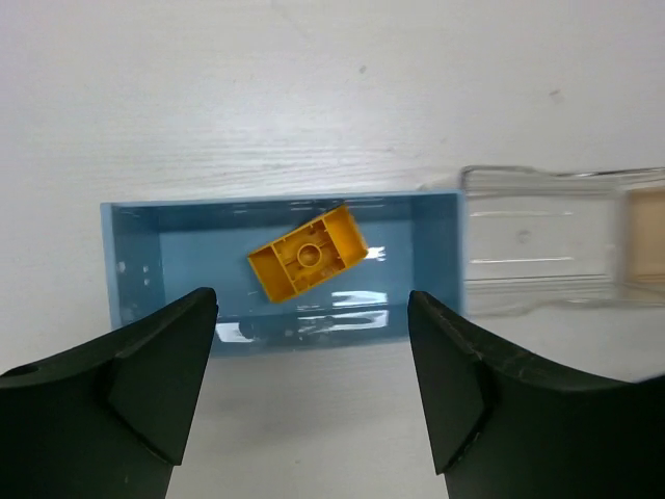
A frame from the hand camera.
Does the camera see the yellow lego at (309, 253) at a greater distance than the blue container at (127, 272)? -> yes
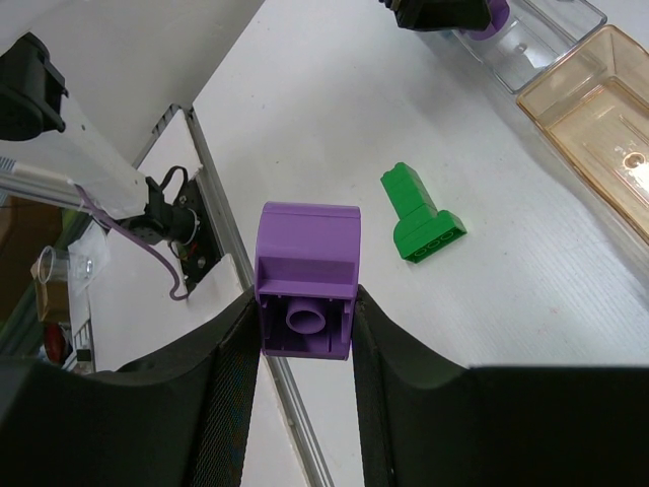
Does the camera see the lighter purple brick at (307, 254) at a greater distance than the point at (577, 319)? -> no
